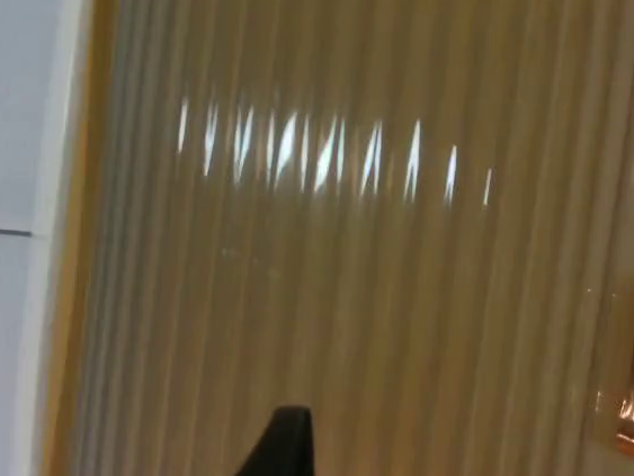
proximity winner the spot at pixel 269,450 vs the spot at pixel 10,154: the spot at pixel 269,450
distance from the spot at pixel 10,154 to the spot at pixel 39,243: 0.060 m
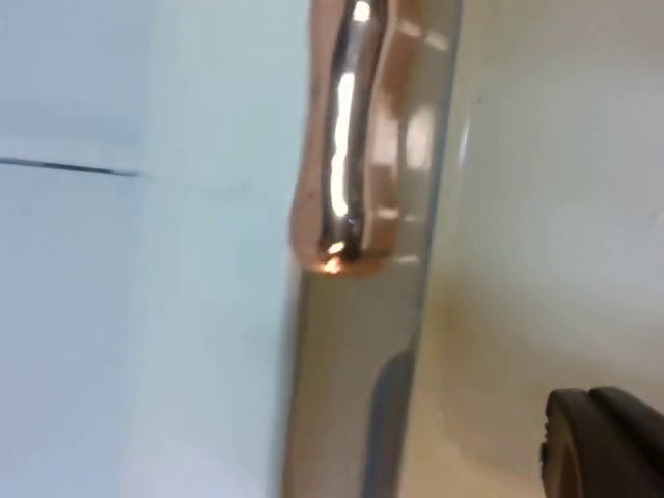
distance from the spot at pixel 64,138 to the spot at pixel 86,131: 0.014 m
